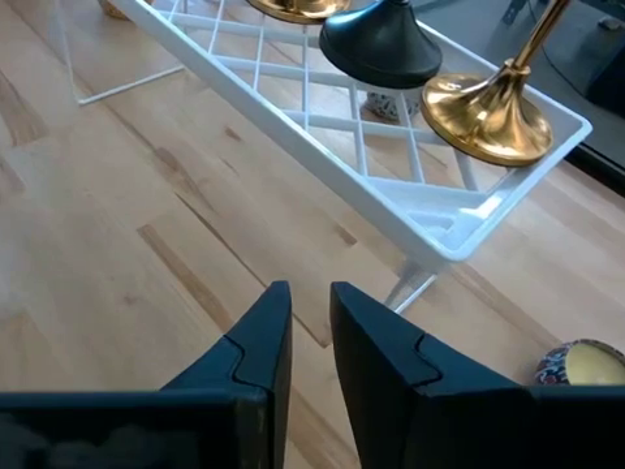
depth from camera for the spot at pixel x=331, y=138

412 millimetres.

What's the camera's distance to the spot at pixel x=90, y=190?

318 millimetres.

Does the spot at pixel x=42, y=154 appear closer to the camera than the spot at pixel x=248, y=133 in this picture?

Yes.

